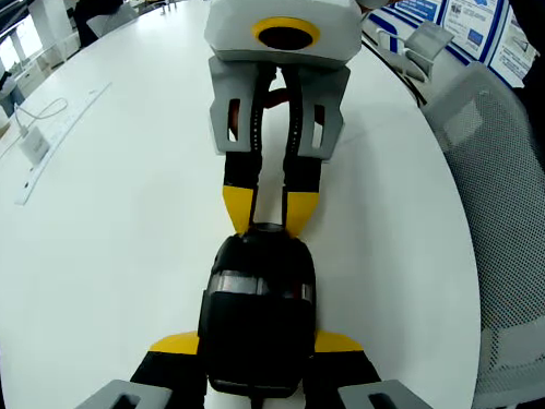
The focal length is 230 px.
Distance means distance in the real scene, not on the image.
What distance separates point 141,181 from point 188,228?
0.080 m

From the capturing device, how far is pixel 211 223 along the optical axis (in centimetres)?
18.6

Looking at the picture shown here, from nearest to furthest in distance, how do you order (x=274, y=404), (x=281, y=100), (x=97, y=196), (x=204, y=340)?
(x=204, y=340) < (x=274, y=404) < (x=281, y=100) < (x=97, y=196)

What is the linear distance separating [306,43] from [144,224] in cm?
18.4

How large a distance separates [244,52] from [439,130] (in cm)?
36.3

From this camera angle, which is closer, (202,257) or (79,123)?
(202,257)

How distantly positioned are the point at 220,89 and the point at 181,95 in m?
0.207

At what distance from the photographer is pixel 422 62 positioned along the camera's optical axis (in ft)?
4.784

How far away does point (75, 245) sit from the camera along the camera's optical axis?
16.4 centimetres

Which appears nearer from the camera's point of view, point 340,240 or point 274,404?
point 274,404

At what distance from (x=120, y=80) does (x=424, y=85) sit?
219.5 cm

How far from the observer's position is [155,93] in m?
0.298

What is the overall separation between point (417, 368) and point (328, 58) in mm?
233

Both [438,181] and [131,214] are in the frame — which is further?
[438,181]

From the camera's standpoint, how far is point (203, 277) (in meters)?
0.162

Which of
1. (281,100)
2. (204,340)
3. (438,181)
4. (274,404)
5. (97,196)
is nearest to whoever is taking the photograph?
(204,340)

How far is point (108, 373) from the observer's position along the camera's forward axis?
4.32 inches

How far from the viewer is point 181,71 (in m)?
0.339

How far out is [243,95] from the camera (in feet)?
0.436

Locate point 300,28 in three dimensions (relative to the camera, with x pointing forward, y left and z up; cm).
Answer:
(7.7, -1.3, 7.5)

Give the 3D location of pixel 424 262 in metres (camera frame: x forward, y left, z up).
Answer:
(0.178, -0.144, -0.051)

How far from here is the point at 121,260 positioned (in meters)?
0.163

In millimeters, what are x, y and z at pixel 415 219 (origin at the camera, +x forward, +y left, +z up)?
(202, -145, -12)
